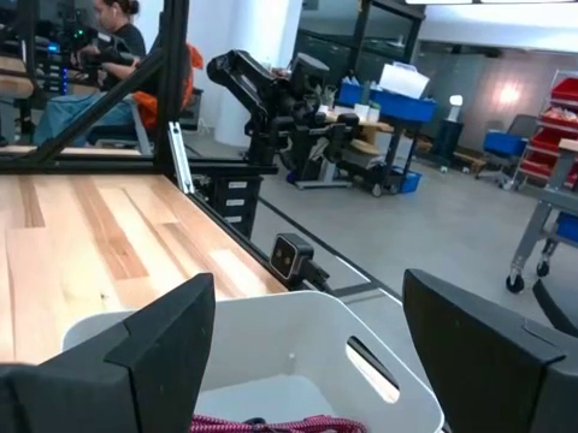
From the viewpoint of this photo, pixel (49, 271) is 0.41 m away.
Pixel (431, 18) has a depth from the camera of 5.27 m.
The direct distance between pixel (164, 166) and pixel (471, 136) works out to 5.21 m.
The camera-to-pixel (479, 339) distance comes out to 0.07 m.
